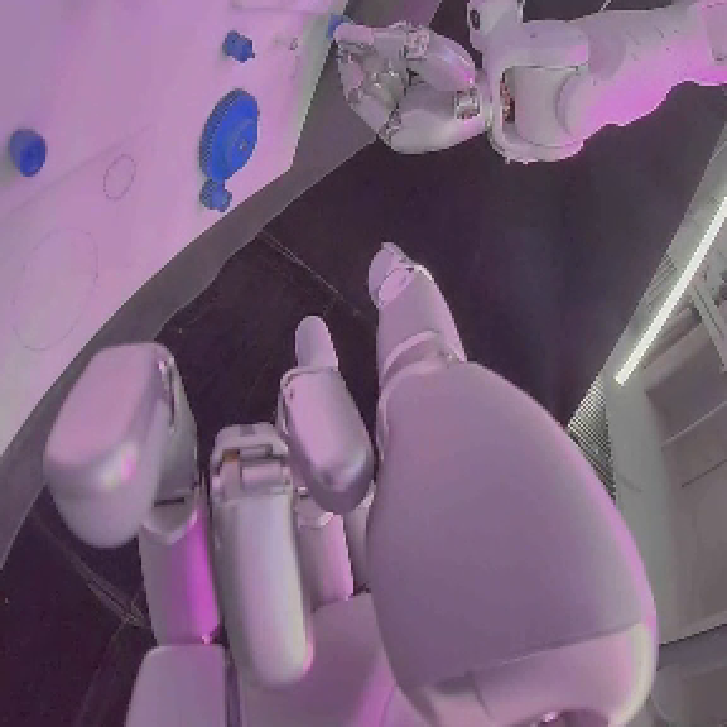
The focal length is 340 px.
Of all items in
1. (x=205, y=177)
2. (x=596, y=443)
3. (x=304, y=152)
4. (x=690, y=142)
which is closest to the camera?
(x=205, y=177)

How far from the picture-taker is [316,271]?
3.256 feet

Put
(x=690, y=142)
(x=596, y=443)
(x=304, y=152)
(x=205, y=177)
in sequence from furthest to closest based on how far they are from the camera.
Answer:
(x=596, y=443), (x=690, y=142), (x=304, y=152), (x=205, y=177)

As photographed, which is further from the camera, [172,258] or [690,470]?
[690,470]

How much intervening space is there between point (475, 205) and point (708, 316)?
86.84 inches

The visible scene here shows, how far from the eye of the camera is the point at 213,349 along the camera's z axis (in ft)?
2.587

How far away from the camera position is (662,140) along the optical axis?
2.643 feet

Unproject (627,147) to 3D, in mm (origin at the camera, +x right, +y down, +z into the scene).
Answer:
(858, -607, 835)

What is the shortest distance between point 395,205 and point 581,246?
2.114 feet

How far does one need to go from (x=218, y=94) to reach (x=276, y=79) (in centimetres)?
7.8

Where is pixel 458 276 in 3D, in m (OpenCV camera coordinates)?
(0.294, -0.223, 1.029)

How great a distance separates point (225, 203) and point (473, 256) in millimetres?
887

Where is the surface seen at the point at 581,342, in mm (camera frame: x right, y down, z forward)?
(806, -74, 1093)

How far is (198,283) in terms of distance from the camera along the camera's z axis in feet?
1.127

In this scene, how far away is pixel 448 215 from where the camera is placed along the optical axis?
0.967m

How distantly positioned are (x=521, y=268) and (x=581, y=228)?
9.81 inches

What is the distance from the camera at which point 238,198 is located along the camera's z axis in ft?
1.083

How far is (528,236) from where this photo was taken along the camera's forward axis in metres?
0.978

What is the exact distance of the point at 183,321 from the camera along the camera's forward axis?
753 mm

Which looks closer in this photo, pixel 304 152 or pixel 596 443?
pixel 304 152

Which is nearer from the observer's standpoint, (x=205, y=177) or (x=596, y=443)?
(x=205, y=177)

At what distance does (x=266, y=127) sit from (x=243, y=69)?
0.279ft

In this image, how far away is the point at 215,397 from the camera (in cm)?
76.4
